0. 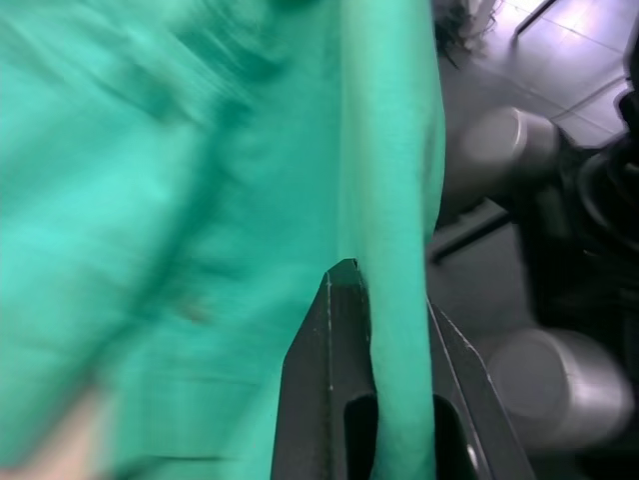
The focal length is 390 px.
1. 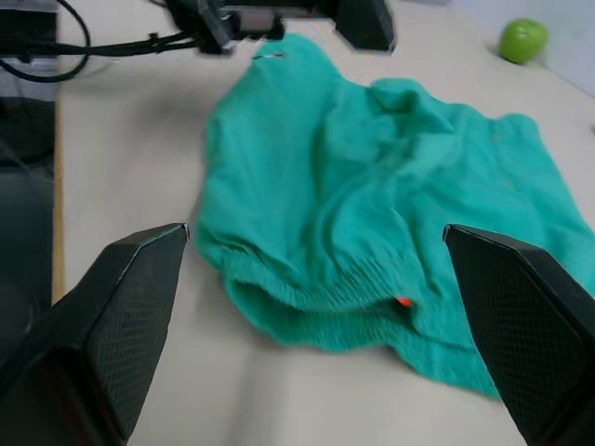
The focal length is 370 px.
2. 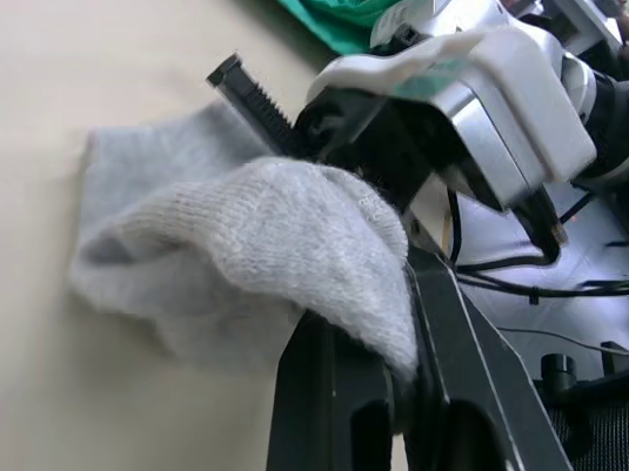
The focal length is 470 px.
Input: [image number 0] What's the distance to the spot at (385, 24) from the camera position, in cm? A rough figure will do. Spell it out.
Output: Seven centimetres
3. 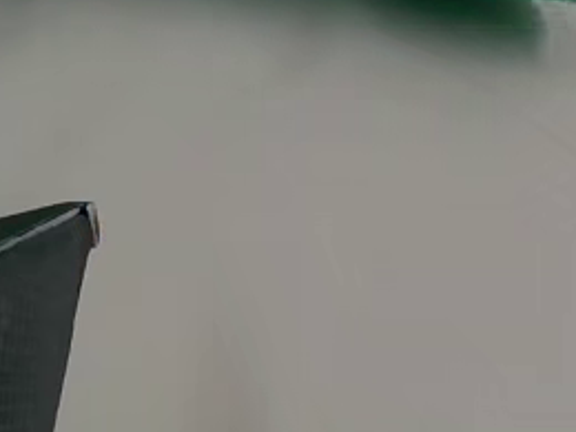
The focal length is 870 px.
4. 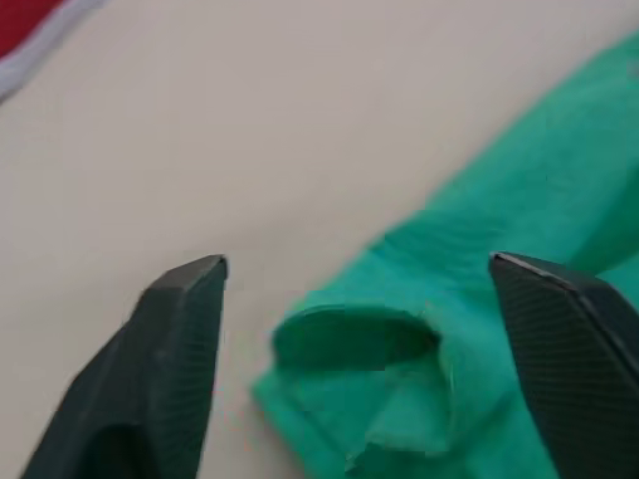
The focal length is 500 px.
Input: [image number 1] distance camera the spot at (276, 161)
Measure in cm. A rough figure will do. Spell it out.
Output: Twenty-six centimetres
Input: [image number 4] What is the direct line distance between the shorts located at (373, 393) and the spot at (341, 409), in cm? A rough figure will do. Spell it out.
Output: One centimetre
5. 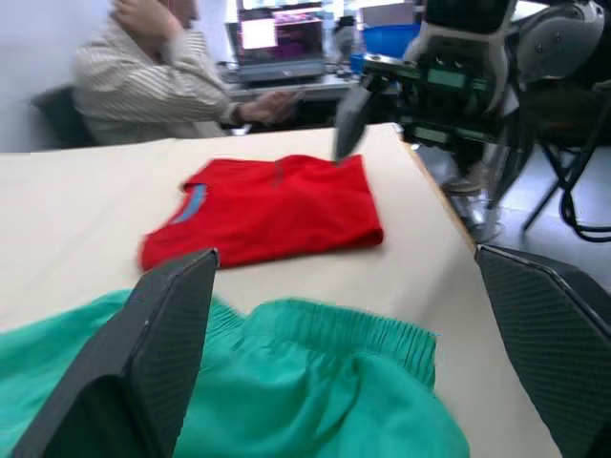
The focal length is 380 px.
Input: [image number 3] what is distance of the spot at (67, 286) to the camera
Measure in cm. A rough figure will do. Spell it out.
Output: Ten centimetres
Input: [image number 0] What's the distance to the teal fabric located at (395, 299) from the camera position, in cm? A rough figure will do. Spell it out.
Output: Six centimetres
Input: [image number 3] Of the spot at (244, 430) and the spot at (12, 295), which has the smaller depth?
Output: The spot at (12, 295)
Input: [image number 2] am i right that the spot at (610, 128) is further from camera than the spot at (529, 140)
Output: Yes
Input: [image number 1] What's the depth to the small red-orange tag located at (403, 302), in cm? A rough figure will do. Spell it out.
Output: Nineteen centimetres
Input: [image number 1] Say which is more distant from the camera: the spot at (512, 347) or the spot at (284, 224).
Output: The spot at (284, 224)
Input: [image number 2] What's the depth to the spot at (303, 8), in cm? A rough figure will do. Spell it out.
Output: Twenty-eight centimetres
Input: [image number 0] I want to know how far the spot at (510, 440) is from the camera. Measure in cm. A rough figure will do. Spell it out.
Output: Six centimetres
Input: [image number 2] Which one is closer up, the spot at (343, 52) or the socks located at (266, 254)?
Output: The socks located at (266, 254)
